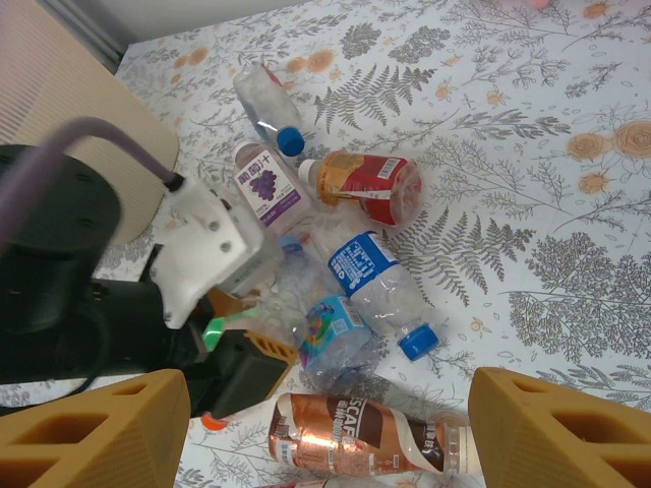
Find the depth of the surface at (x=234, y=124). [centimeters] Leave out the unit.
58.2
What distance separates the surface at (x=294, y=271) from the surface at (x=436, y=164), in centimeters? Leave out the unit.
18.7
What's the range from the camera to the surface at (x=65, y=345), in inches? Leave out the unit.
7.9
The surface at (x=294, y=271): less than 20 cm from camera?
No
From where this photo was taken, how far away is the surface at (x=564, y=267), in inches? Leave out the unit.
13.1
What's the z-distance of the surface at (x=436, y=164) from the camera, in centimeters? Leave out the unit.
42.0
